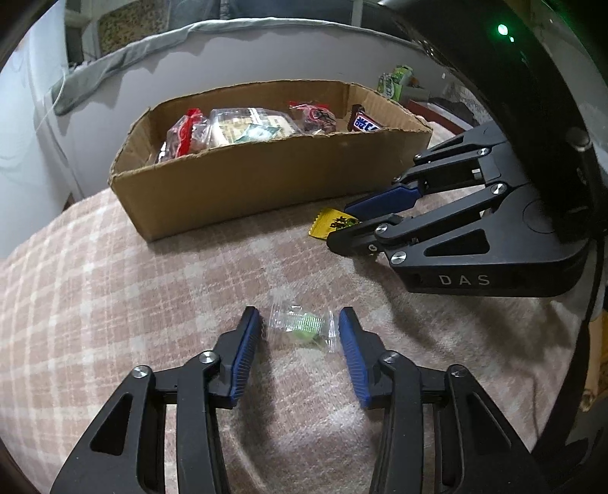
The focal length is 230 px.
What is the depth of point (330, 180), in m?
0.169
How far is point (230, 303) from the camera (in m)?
0.131
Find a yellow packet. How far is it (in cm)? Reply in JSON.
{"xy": [330, 220], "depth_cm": 16.5}
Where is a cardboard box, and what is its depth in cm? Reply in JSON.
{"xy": [186, 192], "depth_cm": 13.3}
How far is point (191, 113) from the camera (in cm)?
17.0
